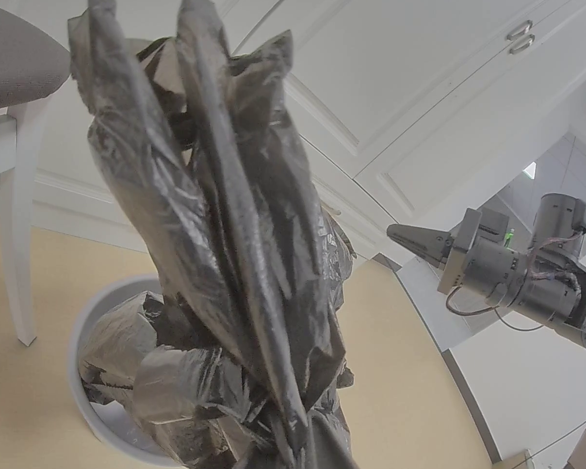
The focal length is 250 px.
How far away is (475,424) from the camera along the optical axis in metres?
1.445

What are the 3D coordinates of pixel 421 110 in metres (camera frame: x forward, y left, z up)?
(0.540, -0.297, 0.303)

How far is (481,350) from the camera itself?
175.8cm

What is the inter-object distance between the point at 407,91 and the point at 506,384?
2.392 meters

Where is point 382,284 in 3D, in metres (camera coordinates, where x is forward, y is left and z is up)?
(1.911, -0.711, -0.382)

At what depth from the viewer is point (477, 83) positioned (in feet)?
1.668

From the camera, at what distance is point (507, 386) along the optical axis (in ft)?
4.756

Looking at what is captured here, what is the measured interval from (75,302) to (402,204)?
0.907 m

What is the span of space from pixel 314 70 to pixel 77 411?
69.9 centimetres

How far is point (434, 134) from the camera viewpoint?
605 millimetres

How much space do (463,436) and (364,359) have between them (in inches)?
46.33

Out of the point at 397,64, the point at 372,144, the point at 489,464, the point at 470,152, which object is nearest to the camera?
the point at 397,64

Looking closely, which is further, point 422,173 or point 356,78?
point 422,173

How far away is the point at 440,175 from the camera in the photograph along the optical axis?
2.425 ft

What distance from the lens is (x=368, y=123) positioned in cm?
53.3

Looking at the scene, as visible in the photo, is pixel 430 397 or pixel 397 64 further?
pixel 430 397

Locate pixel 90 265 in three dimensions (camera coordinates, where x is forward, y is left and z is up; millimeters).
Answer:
(458, 442, -50)

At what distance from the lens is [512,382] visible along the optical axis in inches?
56.60

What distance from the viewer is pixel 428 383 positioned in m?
1.293

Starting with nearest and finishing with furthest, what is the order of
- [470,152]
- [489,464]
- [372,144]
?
[372,144] → [470,152] → [489,464]

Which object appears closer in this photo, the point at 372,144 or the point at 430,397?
the point at 372,144

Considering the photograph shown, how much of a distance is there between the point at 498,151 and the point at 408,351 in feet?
4.093

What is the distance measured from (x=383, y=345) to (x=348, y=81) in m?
1.211
